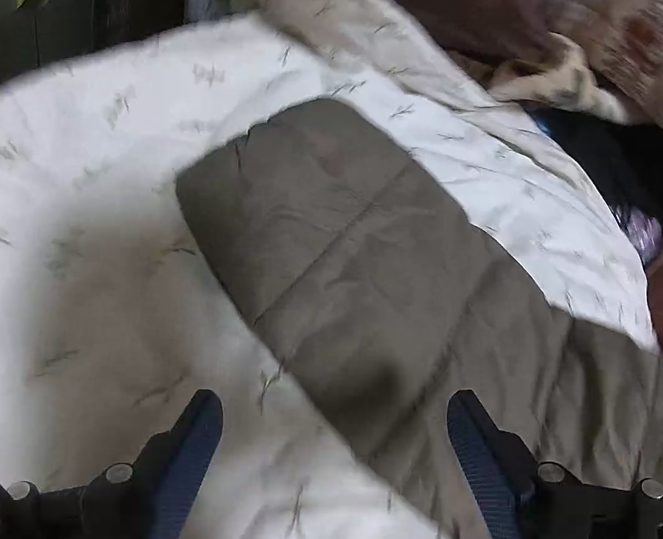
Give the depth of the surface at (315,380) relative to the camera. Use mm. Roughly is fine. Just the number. 159
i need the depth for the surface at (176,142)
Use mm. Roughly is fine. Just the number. 201
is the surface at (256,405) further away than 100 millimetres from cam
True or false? True.
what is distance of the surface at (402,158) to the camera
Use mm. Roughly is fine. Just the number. 235
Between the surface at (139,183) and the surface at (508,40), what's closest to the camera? surface at (139,183)
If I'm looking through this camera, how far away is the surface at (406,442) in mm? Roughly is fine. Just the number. 157
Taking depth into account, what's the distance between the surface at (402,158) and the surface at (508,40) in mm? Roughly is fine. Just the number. 166
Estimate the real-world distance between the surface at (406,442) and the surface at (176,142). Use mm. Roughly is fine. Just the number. 200
